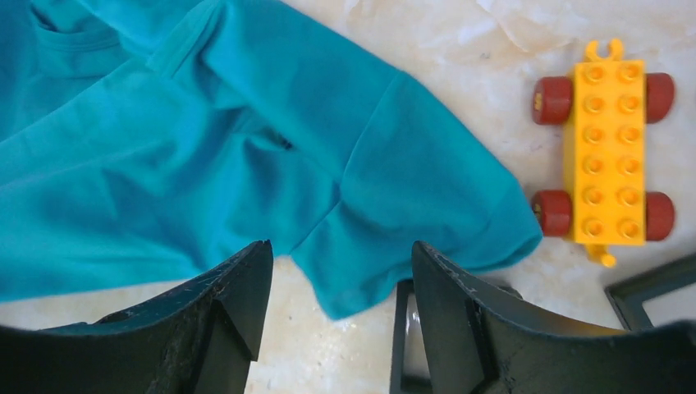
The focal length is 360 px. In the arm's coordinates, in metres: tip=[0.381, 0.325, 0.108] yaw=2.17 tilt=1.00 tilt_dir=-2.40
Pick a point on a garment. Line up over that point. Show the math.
Garment: at (216, 131)
Going straight down, the gripper lands at: (366, 246)
Gap right in the image ≈ -0.099 m
Gap up in the image ≈ 0.076 m
Image right, in the arm's axes = (cos(yaw), sin(yaw)) = (cos(2.17), sin(2.17)) = (-0.564, 0.826)
Image up, in the arm's axes = (-sin(yaw), cos(yaw)) = (-0.826, -0.564)
Move = gap right × image right + gap up × image up = -0.099 × (-0.564, 0.826) + 0.076 × (-0.826, -0.564) = (-0.007, -0.125) m
Goal = tip + move = (0.381, 0.325) + (-0.007, -0.125) = (0.374, 0.200) m
Distance to move = √((-0.007)² + (-0.125)²) = 0.125 m
Already lined up (within 0.02 m)? 0.125 ≥ 0.02, so no
